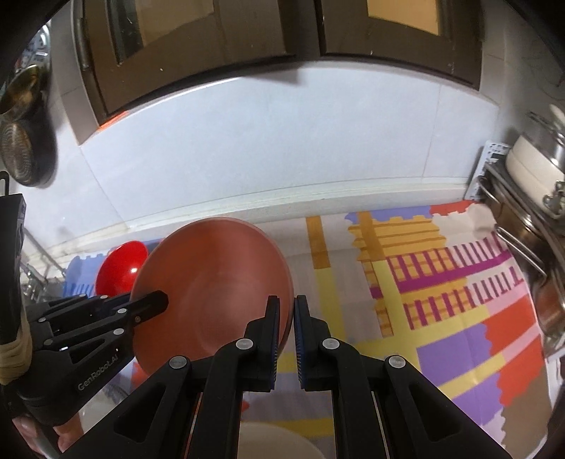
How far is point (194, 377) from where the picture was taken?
0.207ft

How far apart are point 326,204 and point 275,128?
0.146 m

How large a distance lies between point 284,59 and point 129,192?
0.316 metres

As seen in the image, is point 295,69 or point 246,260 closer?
point 246,260

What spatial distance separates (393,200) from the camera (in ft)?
1.116

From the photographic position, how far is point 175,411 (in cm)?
4.4

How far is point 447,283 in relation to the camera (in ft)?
0.824

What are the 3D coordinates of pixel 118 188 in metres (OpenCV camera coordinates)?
(-0.287, -0.095, 0.282)

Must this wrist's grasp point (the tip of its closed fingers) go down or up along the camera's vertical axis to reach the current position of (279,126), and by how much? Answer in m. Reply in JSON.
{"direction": "up", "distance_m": 0.188}

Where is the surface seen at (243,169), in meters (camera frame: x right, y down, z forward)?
(-0.062, -0.107, 0.298)

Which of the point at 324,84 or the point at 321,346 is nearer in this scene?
the point at 321,346

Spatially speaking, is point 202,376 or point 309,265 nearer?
point 202,376

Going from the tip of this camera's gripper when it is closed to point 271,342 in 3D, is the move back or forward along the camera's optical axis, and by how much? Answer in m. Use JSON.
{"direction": "back", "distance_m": 0.048}

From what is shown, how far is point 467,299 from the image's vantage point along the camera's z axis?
22.9cm

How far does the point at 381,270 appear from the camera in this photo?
11.18 inches

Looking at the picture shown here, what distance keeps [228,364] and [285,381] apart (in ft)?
0.597

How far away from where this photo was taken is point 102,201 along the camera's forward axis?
0.294 metres

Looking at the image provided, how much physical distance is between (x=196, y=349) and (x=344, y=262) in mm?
224

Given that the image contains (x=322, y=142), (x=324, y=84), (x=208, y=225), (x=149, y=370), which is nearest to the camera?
(x=149, y=370)

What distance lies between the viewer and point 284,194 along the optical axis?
0.336 meters

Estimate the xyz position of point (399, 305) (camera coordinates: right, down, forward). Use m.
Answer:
(0.147, 0.080, 0.247)

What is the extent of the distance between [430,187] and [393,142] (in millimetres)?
128

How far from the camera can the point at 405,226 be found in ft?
1.073

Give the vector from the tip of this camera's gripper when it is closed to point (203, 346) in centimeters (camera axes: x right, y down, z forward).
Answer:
(-6.5, 4.4, 1.8)

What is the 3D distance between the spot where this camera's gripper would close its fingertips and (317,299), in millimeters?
150

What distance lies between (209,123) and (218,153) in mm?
47

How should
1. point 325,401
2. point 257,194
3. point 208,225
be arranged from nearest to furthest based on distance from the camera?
point 208,225 < point 325,401 < point 257,194
